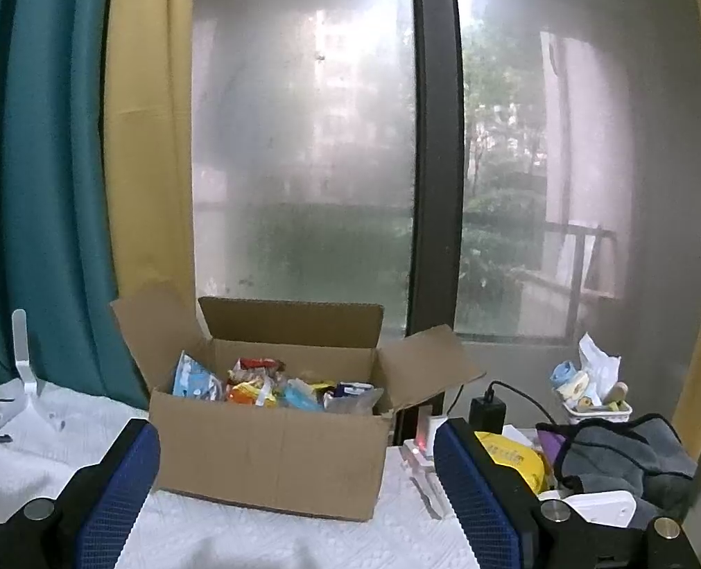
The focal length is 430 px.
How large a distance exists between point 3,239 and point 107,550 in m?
0.754

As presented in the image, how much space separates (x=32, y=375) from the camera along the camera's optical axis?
22.33 inches

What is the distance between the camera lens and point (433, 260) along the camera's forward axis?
63.5 cm

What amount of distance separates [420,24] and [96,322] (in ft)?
2.141

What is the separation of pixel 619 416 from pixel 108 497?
0.567 m

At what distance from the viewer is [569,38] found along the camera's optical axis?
0.553 metres

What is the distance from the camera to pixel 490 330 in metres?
0.687

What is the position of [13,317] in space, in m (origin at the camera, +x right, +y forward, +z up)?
(-0.539, 0.529, -0.047)

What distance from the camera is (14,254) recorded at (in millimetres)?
569

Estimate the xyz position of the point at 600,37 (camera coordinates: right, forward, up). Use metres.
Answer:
(0.437, 0.544, 0.418)

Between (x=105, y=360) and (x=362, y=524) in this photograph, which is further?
(x=105, y=360)

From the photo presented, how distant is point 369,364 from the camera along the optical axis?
26.12 inches

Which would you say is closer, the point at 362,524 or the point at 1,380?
the point at 362,524

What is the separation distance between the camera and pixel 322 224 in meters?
0.679

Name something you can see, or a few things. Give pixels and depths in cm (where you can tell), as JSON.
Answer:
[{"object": "snacks", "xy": [275, 391], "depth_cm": 49.2}, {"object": "cardboard box", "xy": [279, 461], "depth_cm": 41.4}, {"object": "dark grey cloth", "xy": [622, 461], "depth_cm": 38.7}, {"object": "yellow packet", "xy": [514, 457]}, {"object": "white stand", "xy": [23, 367], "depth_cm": 54.5}, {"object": "frosted window", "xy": [303, 132]}]

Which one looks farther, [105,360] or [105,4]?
[105,360]

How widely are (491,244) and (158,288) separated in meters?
0.508

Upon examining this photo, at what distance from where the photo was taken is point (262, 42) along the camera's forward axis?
0.593 metres
